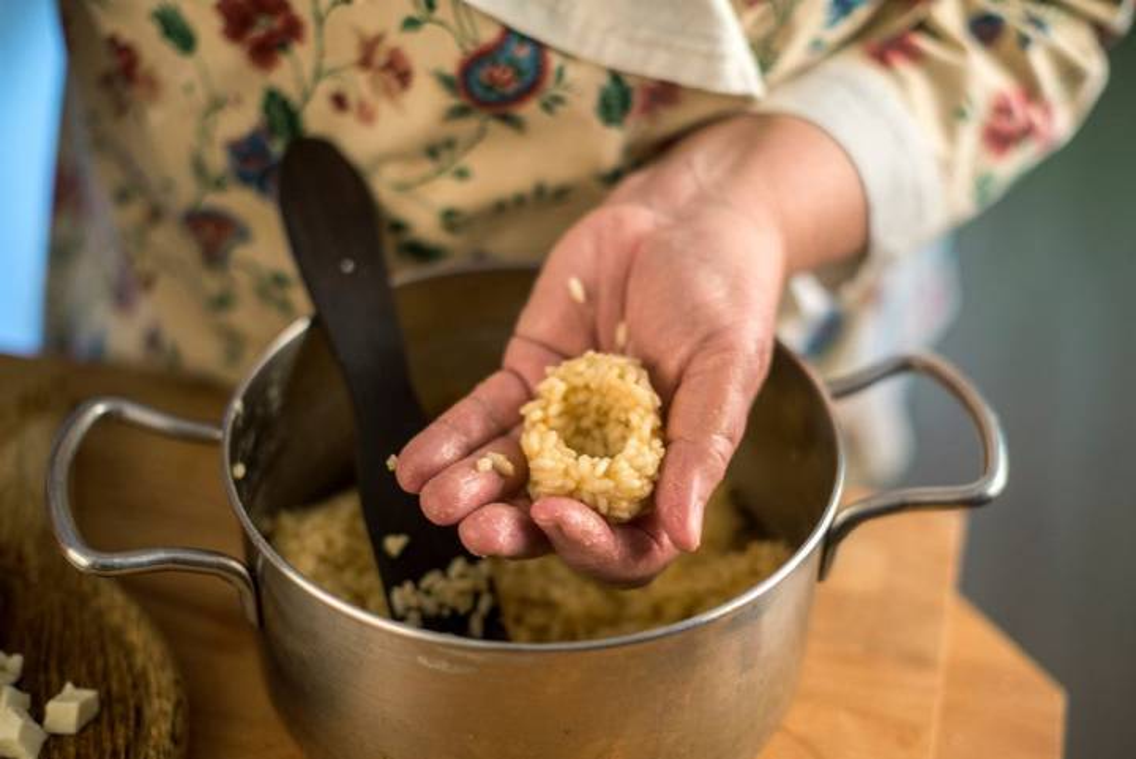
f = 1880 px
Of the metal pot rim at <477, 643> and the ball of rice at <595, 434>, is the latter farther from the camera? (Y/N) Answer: Y.
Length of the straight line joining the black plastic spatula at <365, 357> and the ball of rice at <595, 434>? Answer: About 10.2 centimetres, straight-line.
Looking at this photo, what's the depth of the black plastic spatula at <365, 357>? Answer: About 73.4 centimetres from the camera.
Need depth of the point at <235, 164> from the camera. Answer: Around 78.4 centimetres.
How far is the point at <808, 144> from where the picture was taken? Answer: The point at <808, 144> sits about 77.2 centimetres away.
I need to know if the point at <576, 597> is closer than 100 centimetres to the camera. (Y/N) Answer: Y.
